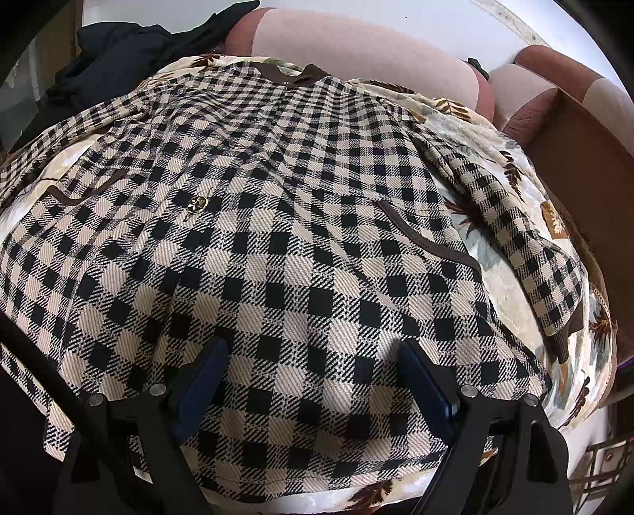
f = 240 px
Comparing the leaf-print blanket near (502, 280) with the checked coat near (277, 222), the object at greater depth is the leaf-print blanket.
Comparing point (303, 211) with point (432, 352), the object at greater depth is point (303, 211).
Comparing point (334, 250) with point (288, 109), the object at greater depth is point (288, 109).
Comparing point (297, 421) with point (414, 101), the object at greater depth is point (414, 101).
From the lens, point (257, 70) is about 33.4cm away.
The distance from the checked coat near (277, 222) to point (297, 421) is 10.8cm.
